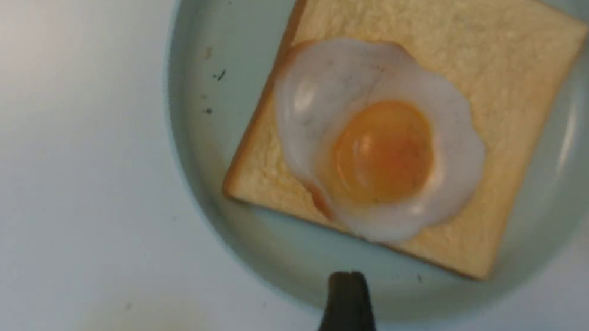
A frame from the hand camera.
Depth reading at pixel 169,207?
~22.1cm

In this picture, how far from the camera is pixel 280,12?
~20.5cm

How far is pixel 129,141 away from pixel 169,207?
~3.2cm

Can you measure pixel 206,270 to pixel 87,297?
~4.8cm

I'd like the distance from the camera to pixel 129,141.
~21.6cm

